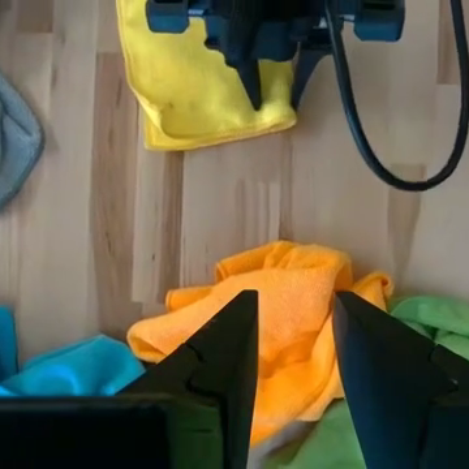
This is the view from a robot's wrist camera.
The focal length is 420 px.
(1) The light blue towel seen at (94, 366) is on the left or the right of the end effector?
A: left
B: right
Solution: A
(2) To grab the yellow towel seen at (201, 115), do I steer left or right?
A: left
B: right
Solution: A
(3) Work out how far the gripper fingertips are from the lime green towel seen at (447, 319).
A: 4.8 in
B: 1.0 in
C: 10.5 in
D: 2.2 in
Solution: C
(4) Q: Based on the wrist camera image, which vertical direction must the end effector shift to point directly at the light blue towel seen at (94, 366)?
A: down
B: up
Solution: A
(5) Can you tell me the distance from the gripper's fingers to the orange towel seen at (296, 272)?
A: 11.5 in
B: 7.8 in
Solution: B
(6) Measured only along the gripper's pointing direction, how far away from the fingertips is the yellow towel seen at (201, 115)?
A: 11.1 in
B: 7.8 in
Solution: A
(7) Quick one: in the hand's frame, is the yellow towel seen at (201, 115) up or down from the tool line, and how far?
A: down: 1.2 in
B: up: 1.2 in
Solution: B
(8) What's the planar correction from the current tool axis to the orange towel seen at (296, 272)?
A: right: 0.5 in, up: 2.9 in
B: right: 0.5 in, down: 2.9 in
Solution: B
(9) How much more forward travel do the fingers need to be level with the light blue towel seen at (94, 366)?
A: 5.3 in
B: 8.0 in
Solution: B
